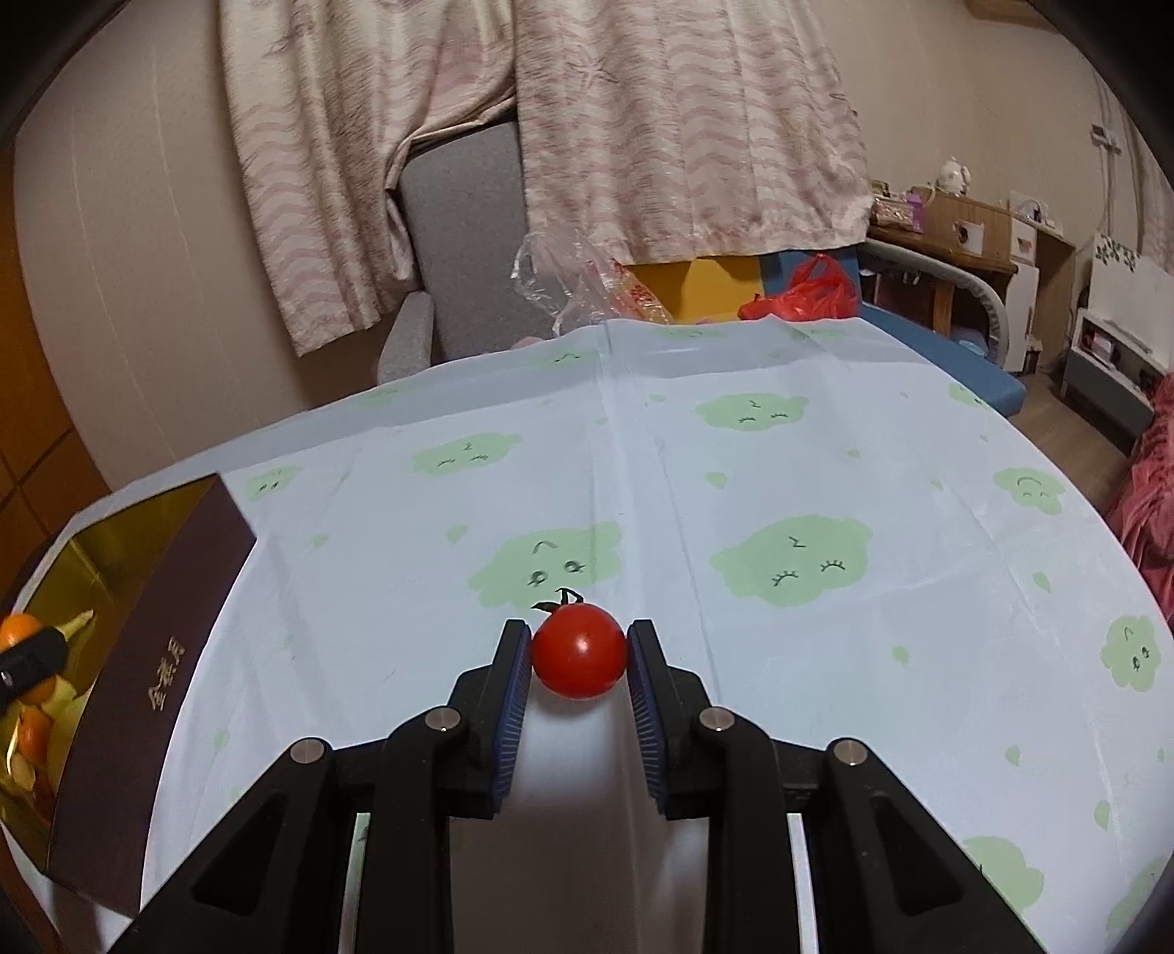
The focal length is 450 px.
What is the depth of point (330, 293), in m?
0.83
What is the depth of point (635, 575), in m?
0.18
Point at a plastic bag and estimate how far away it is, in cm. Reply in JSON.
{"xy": [580, 286], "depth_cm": 59.9}
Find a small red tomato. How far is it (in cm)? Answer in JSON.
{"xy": [580, 647], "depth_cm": 11.3}
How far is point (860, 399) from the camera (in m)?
0.26
